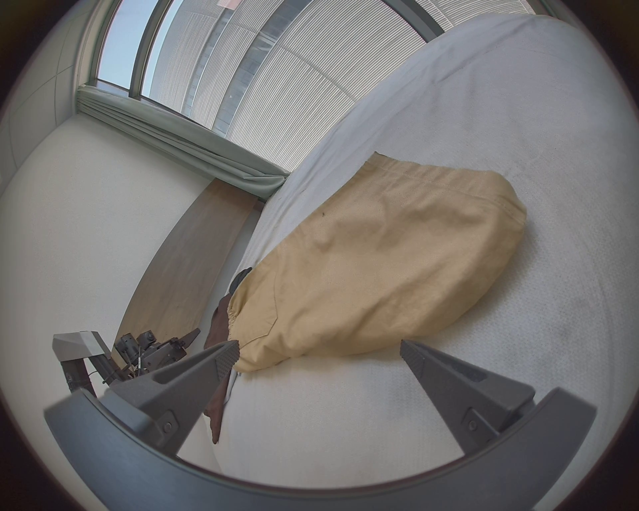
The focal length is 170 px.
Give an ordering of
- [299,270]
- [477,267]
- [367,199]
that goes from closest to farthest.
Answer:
[477,267] → [367,199] → [299,270]

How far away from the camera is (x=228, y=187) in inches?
47.13

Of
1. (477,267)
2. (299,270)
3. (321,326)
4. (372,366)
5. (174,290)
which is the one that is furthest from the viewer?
(174,290)

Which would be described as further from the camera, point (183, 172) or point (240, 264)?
point (183, 172)

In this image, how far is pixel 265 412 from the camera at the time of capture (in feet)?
0.61

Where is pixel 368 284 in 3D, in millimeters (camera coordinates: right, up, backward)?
(39, -22, -131)

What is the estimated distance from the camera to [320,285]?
195 millimetres

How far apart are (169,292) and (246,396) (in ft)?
2.64

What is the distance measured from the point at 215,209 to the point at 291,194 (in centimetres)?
73.9

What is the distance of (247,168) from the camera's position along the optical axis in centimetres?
108.0

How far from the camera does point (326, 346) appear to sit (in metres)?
0.14

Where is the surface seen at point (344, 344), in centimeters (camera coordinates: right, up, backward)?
(2.1, -7.2, -13.0)

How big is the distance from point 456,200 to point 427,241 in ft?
0.12

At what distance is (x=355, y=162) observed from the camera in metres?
0.32

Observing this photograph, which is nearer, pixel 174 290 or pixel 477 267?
pixel 477 267

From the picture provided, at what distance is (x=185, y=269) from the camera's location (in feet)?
2.67

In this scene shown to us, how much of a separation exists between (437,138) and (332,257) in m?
0.20

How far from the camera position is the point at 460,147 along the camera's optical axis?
0.13 m

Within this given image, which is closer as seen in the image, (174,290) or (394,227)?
(394,227)

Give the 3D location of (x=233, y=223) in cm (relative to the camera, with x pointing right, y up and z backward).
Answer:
(-59.6, 23.2, -112.2)

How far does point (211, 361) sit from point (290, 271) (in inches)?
8.66

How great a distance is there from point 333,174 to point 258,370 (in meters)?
0.44

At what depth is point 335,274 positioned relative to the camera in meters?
0.19
